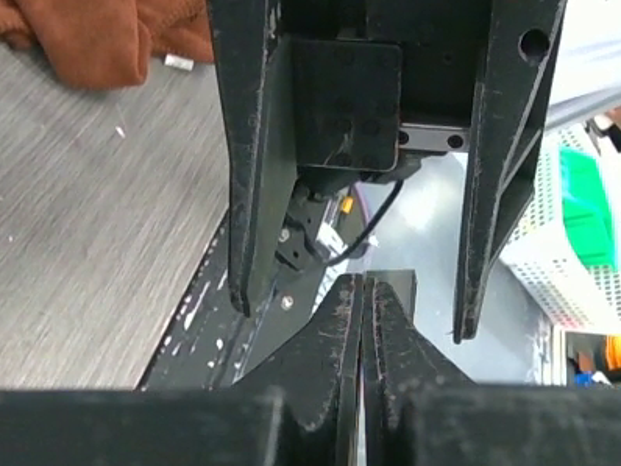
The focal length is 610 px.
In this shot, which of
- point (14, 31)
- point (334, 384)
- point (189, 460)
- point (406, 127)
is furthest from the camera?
point (14, 31)

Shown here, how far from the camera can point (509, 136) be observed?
160 millimetres

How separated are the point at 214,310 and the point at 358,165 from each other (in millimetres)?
247

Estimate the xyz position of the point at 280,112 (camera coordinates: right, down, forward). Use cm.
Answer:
(-0.9, -3.7, 19.0)

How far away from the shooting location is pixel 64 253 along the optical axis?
14.69 inches

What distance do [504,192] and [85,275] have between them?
268 mm

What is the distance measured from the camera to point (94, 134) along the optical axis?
41.3cm

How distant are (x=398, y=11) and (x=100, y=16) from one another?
273 mm

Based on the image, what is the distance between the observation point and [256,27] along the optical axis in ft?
0.57

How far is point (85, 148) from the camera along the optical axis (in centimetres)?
40.5

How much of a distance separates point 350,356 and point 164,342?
0.33 m

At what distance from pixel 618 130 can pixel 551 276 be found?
0.72 meters

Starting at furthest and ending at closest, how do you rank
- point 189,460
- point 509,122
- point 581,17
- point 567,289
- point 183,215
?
point 567,289
point 183,215
point 581,17
point 509,122
point 189,460

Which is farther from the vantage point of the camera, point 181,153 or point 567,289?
point 567,289

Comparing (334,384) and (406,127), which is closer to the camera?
(334,384)

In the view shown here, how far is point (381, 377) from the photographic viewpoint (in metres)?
0.08

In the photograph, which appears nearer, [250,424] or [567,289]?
[250,424]

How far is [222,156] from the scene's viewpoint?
1.624ft

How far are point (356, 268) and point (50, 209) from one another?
286mm

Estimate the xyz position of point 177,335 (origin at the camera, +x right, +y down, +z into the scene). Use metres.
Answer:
(-0.086, 0.067, 0.411)

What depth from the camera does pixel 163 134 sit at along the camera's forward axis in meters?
0.46

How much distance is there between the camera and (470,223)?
0.523 ft

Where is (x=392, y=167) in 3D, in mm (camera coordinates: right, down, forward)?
(30, -24, 219)
